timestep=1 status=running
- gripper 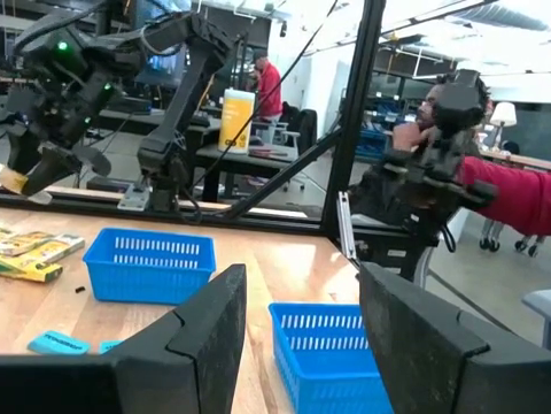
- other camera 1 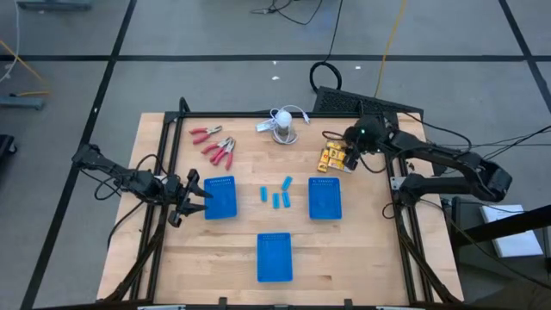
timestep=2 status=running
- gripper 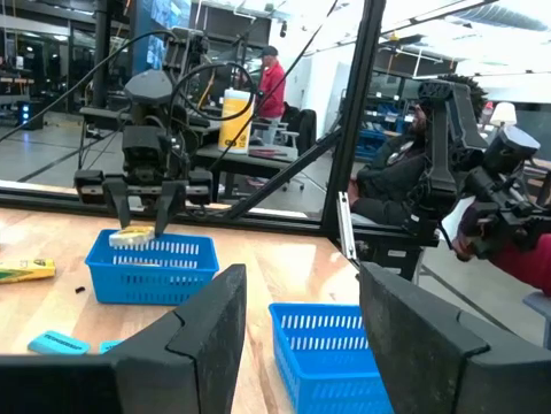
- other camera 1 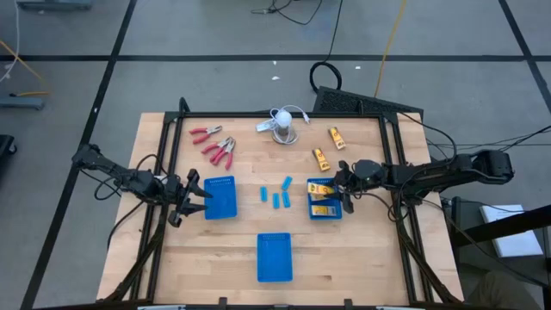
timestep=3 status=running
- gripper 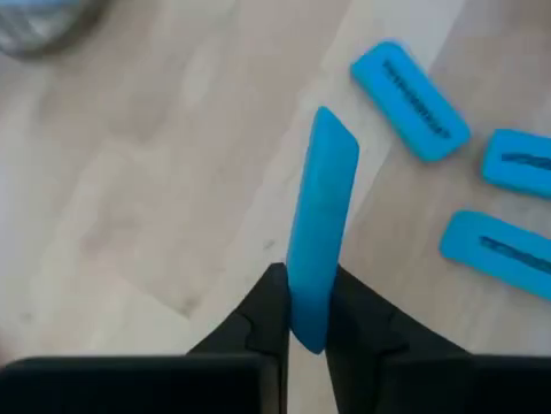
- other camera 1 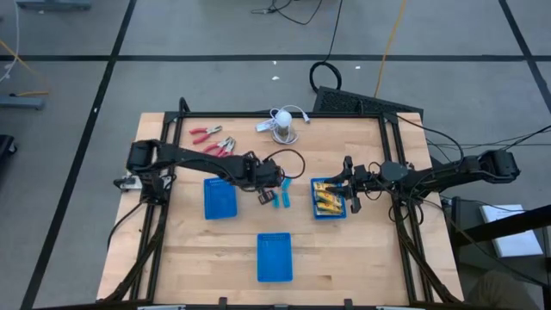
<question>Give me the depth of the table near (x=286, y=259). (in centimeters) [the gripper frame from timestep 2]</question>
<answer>66.2 centimeters</answer>
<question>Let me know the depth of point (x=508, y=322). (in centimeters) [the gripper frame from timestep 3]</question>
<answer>15.2 centimeters</answer>
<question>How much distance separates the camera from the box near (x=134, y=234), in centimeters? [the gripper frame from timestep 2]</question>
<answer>45.4 centimeters</answer>
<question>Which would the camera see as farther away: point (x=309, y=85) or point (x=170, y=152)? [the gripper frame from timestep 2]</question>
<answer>point (x=309, y=85)</answer>
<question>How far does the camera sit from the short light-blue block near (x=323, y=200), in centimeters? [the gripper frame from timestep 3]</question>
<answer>8.6 centimeters</answer>
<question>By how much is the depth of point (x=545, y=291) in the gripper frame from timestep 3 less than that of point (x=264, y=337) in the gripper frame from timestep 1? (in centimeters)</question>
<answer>28.5 centimeters</answer>
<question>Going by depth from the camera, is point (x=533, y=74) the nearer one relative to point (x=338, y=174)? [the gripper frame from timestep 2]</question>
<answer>no</answer>
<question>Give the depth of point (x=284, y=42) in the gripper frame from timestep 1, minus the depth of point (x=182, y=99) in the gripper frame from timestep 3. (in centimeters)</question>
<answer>383.0 centimeters</answer>
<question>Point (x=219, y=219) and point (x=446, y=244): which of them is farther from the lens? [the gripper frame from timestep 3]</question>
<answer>point (x=219, y=219)</answer>
